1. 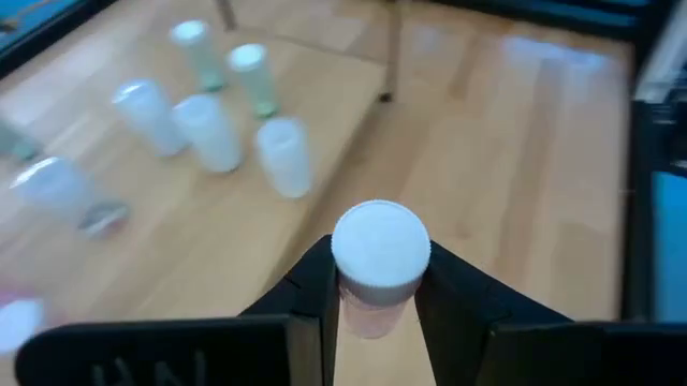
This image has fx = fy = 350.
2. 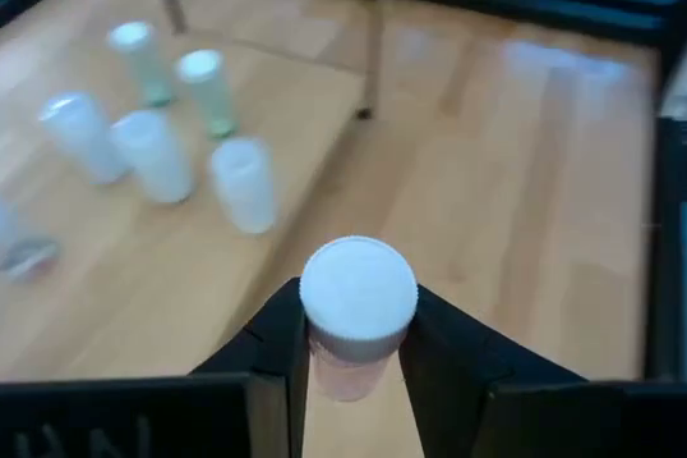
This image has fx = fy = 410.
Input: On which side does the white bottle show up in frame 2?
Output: Left
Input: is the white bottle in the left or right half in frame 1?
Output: Left
